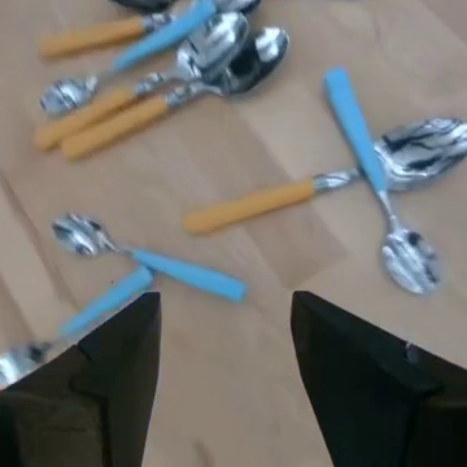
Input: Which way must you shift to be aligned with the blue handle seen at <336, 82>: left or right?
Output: right
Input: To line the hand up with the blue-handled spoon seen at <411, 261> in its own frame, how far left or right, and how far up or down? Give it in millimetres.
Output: right 131, down 50
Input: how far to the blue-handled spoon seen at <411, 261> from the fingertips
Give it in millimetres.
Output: 199
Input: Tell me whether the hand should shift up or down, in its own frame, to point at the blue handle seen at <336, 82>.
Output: up
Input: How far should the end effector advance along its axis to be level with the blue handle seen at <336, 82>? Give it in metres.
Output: 0.202
